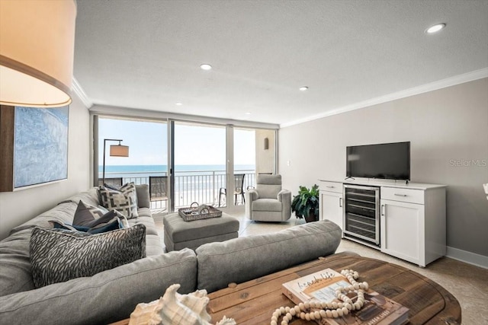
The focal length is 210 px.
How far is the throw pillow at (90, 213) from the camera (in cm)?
157.8
